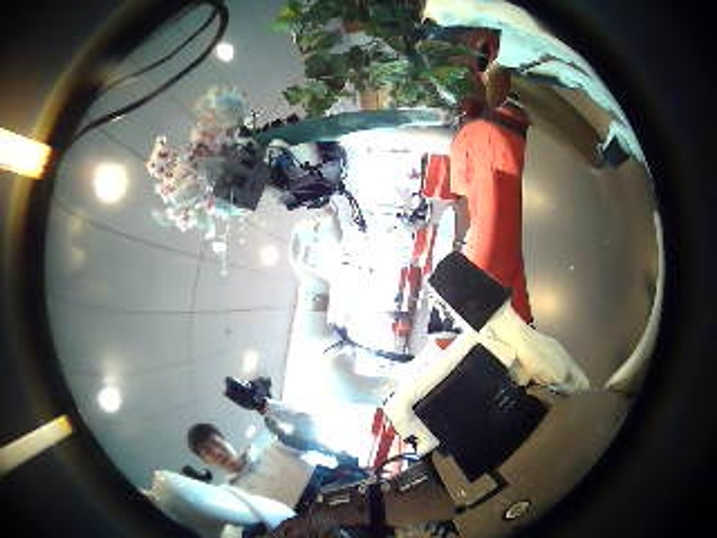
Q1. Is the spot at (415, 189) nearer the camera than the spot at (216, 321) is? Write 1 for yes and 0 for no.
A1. 0

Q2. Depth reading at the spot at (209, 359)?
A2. That's 1.37 m.

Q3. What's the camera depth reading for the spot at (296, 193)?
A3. I'd say 0.34 m.

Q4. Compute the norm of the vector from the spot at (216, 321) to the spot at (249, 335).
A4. My estimate is 0.66 m.

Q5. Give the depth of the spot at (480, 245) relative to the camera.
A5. Maybe 0.85 m.

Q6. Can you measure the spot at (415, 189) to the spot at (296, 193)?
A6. That's roughly 5.53 m.

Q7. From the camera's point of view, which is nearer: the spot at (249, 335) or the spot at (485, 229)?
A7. The closer one is the spot at (485, 229).

